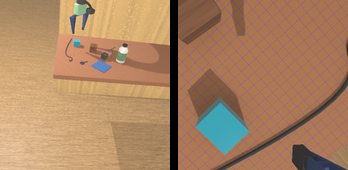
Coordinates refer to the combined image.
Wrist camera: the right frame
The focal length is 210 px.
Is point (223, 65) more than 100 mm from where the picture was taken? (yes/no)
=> yes
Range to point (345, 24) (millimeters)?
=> 266 mm
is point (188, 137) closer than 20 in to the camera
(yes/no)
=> yes
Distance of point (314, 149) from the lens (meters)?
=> 0.274 m
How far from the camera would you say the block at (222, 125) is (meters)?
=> 0.208 m
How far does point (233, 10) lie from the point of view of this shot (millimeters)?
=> 234 mm
